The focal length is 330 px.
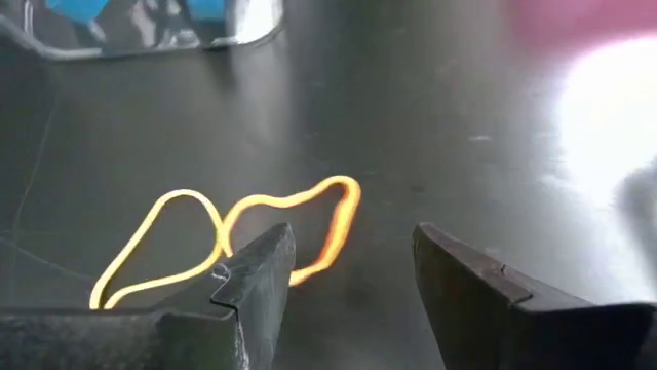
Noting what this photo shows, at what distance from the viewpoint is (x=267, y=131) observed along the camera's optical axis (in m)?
0.180

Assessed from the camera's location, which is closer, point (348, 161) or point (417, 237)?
point (417, 237)

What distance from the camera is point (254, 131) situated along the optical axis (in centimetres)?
17.9

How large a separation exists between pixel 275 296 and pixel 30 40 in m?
0.209

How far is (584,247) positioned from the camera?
0.175 m

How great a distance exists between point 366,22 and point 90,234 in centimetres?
19.4

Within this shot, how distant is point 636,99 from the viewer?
210 mm

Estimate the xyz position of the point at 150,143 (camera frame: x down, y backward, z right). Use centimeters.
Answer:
(-2.1, -17.2, -9.1)

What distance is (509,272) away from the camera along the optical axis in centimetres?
7.2

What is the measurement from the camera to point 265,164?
0.173 metres

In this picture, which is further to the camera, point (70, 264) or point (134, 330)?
point (70, 264)

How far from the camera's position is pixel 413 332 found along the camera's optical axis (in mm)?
153

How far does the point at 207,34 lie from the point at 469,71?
15.8 centimetres

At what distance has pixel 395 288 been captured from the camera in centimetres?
15.9

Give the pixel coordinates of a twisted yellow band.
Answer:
[222, 242]

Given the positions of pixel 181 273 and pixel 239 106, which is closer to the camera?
pixel 181 273

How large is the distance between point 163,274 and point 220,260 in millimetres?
26

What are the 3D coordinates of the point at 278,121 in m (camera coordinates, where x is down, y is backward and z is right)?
(-0.033, -0.182, -0.026)
